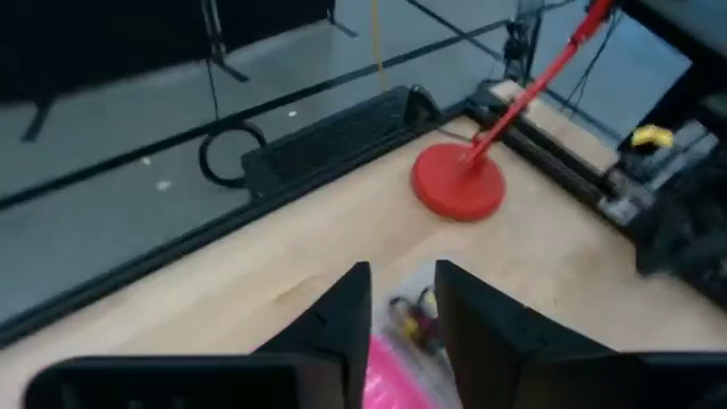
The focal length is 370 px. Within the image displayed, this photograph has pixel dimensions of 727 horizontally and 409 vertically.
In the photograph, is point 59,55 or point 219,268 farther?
point 59,55

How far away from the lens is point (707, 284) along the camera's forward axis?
0.52 meters

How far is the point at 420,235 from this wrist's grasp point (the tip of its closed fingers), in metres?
0.42

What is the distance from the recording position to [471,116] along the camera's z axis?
2.298 ft

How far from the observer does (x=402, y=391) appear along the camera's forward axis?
0.38 metres

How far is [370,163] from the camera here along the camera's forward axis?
0.60 metres

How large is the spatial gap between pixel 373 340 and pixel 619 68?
2860 mm

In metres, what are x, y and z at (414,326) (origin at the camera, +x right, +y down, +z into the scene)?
(0.054, 0.135, 0.419)

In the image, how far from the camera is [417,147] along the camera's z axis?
0.64 meters

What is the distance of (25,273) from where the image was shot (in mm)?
1328

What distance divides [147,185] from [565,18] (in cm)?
281.4

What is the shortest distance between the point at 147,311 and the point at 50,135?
180.3 centimetres

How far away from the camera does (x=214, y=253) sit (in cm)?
46.4

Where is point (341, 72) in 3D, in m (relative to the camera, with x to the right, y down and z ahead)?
(-0.156, -0.847, 2.283)

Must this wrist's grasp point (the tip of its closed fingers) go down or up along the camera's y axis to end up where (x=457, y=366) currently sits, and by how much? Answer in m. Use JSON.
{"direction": "down", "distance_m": 0.018}

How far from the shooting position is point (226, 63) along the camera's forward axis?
218.4 centimetres

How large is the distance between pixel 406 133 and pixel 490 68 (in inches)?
90.66

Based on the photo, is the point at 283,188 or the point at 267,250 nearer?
the point at 267,250

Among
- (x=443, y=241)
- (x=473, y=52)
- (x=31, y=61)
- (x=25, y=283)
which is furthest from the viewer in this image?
(x=473, y=52)

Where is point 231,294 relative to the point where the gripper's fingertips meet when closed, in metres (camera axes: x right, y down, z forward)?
(-0.171, 0.084, 0.326)

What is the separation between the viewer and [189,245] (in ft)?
1.49

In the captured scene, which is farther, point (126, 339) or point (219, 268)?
point (219, 268)

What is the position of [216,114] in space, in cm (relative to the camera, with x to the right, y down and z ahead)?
(-78.8, -49.5, 192.2)

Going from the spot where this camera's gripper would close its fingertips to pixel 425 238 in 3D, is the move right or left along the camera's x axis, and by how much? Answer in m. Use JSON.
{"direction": "right", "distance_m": 0.074}

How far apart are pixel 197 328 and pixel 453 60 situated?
8.627 feet

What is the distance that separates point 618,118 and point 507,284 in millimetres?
2117

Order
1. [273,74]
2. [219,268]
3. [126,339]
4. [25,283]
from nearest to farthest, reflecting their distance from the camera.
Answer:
[126,339]
[219,268]
[25,283]
[273,74]
